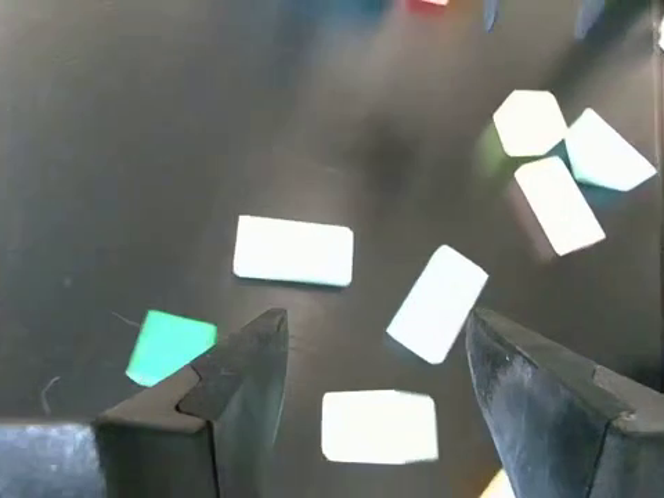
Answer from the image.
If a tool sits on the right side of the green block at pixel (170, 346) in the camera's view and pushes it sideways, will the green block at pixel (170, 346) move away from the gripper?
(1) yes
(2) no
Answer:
(1) yes
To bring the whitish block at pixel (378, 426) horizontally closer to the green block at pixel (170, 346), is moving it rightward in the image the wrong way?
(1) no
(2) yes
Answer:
(2) yes
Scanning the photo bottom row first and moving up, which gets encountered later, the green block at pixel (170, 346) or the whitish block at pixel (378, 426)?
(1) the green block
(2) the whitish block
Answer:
(1) the green block
